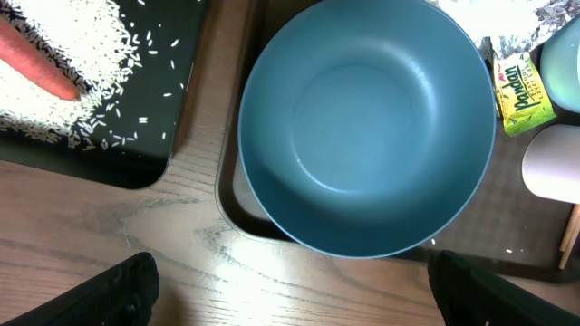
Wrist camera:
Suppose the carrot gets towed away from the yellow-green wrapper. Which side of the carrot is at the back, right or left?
right
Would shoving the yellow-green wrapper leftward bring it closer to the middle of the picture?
yes
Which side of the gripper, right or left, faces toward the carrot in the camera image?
left
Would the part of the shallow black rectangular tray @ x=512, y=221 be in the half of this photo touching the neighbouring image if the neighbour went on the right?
yes
